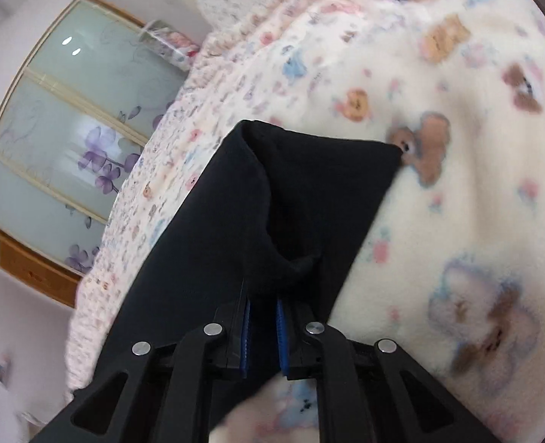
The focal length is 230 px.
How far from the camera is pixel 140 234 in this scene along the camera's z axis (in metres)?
0.376

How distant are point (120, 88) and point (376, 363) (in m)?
2.287

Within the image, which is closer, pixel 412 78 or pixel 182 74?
pixel 412 78

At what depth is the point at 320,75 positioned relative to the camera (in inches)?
5.84

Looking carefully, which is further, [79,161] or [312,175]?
[79,161]

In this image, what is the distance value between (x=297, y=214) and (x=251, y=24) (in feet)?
2.116

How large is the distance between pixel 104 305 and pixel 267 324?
1.744 feet

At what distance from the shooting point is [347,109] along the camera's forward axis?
12.0 centimetres

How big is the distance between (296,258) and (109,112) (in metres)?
2.210

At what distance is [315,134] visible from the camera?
0.447 ft

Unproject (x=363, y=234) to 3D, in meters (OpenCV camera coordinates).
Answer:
(0.039, 0.005, 0.095)

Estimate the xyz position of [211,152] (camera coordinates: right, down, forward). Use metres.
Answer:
(-0.074, -0.083, 0.268)

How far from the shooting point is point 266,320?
103mm

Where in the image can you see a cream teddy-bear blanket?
(454,167)

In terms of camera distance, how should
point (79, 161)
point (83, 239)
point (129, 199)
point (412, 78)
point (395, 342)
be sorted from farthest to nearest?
point (83, 239) > point (79, 161) > point (129, 199) > point (412, 78) > point (395, 342)

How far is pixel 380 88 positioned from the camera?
0.336 feet

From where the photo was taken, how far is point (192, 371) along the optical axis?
5.4 centimetres

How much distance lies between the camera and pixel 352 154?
0.109m
